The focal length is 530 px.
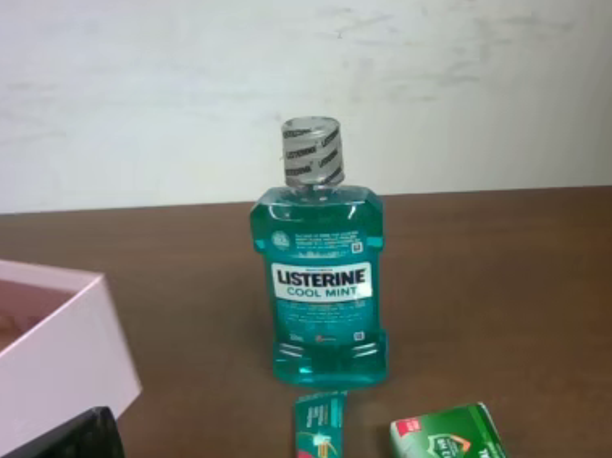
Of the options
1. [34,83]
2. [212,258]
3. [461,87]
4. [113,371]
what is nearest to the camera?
[113,371]

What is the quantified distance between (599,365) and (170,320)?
0.33 metres

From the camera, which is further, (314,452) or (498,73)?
(498,73)

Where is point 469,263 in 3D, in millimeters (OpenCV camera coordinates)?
(153, 32, 476)

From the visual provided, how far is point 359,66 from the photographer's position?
0.57 meters

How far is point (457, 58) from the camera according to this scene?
1.819 ft

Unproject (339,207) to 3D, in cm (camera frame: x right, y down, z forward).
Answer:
(2.0, -1.2, 30.0)

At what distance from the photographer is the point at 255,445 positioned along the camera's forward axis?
0.31 meters

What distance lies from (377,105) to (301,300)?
327mm

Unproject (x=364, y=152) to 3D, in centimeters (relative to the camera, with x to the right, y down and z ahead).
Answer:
(7.0, -8.9, 61.2)

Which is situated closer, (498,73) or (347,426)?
(347,426)

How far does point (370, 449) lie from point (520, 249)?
0.908 ft

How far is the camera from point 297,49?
0.56m

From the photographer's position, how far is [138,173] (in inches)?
25.43

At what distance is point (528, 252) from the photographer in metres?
0.48

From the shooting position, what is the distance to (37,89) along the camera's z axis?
23.98 inches

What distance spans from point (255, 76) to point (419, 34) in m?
0.18

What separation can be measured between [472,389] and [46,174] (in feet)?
1.80

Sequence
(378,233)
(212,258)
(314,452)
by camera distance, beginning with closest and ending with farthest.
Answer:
1. (314,452)
2. (378,233)
3. (212,258)

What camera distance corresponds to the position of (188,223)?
0.61m

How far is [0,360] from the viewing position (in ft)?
0.82

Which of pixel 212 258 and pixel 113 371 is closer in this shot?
pixel 113 371
